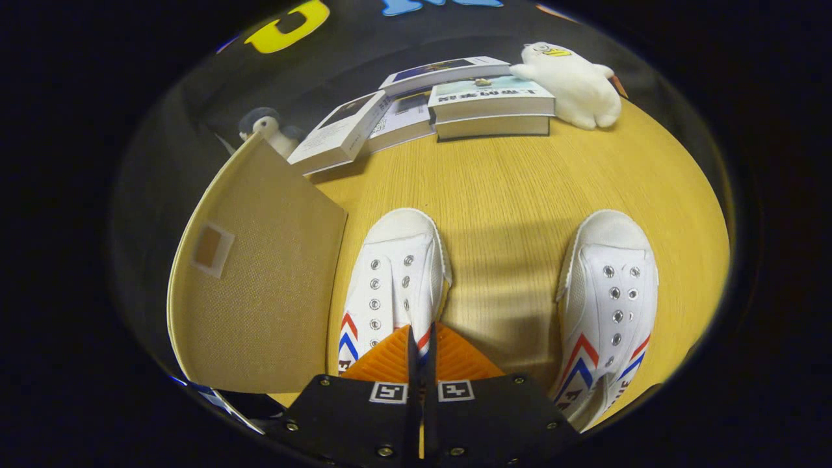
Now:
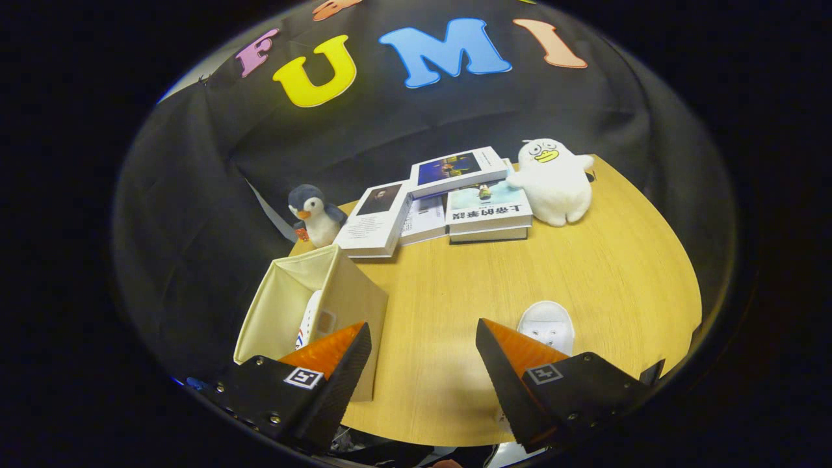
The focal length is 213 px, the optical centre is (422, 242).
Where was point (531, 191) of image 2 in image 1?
[546, 82]
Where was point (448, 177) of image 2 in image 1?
[433, 71]
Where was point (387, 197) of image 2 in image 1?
[357, 105]
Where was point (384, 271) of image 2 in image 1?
[346, 184]
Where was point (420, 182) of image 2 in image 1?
[396, 80]
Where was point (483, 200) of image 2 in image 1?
[482, 86]
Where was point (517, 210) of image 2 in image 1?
[532, 93]
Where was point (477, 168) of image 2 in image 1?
[470, 64]
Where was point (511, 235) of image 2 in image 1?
[526, 129]
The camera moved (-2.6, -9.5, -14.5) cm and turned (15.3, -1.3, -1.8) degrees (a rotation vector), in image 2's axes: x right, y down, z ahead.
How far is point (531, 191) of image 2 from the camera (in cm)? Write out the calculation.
Same point in image 1: (546, 82)
Lens distortion: too large to triangulate
Estimated depth ≈ 38.9 cm
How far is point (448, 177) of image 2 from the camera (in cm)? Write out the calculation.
Same point in image 1: (433, 71)
Lens distortion: too large to triangulate
Estimated depth ≈ 49.7 cm
